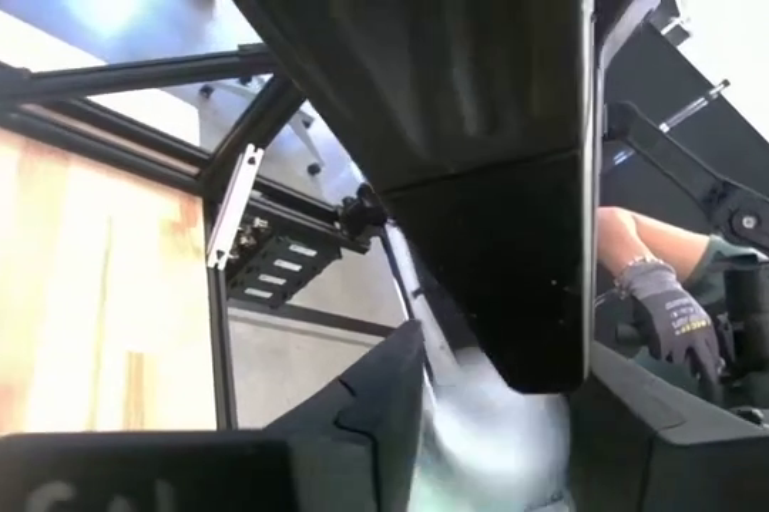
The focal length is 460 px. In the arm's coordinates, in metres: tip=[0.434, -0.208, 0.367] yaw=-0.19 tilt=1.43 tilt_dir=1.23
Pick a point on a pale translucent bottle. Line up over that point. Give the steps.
Pale translucent bottle: pixel (497, 433)
Where the gripper would land: below the picture
Gap right in the picture ≈ 0.004 m
Gap up in the picture ≈ -0.023 m (as if seen from straight overhead; perspective puts the point's pixel above the landing spot)
Picture right, in the arm's axes = (cos(yaw), sin(yaw)) = (cos(-0.19), sin(-0.19)) = (0.982, -0.189)
Picture up, in the arm's axes = (-sin(yaw), cos(yaw)) = (0.189, 0.982)
Move = gap right × picture right + gap up × picture up = 0.004 × (0.982, -0.189) + (-0.023) × (0.189, 0.982) = (0.000, -0.023) m
Target = tip + move = (0.434, -0.208) + (0.000, -0.023) = (0.434, -0.231) m
Distance to move = √(0.000² + (-0.023)²) = 0.023 m
Lined up to begin with (within 0.02 m)? 0.023 ≥ 0.02, so no
